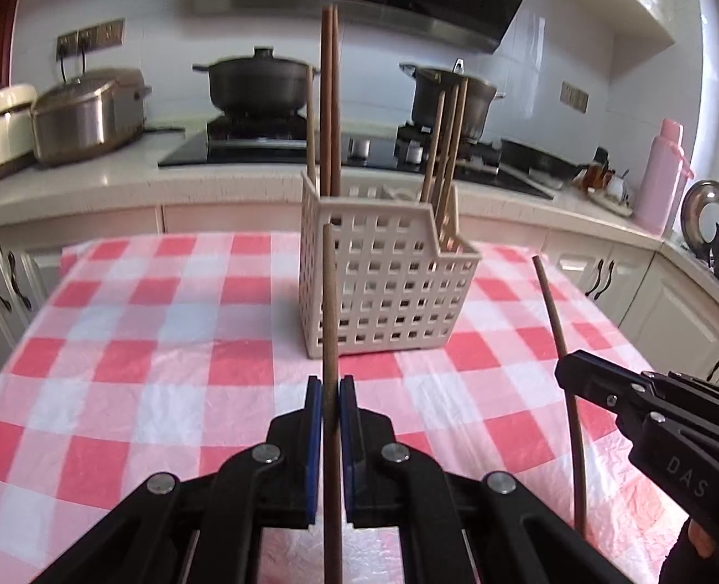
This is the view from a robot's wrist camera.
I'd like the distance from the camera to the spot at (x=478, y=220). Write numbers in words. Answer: five hundred seventy-six millimetres
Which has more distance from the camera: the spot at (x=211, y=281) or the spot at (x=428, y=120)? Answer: the spot at (x=428, y=120)
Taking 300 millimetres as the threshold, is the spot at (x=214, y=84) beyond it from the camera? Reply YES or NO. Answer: YES
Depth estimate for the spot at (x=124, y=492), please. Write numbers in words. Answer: one hundred fifty-seven millimetres
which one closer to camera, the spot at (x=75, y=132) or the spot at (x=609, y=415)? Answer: the spot at (x=609, y=415)
